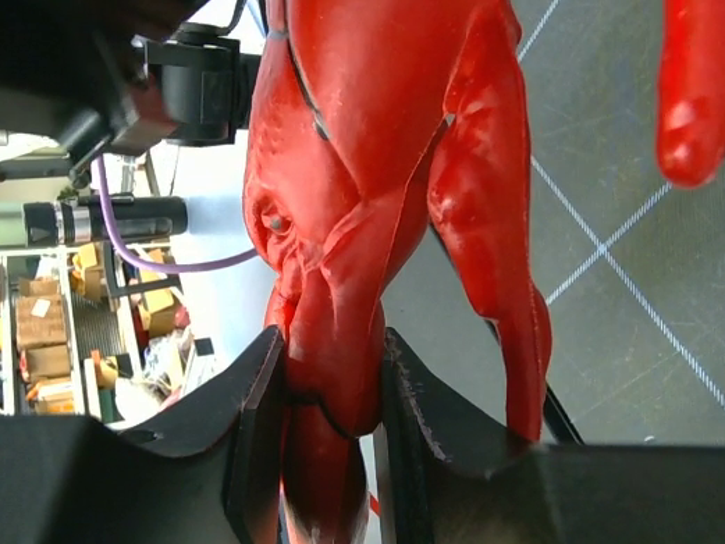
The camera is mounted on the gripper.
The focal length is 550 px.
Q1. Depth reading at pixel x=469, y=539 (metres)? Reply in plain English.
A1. 0.053 m, roughly.

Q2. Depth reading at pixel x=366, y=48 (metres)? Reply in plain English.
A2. 0.094 m, roughly.

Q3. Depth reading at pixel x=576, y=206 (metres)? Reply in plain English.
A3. 0.262 m, roughly.

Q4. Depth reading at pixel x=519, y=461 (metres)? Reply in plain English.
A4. 0.039 m, roughly.

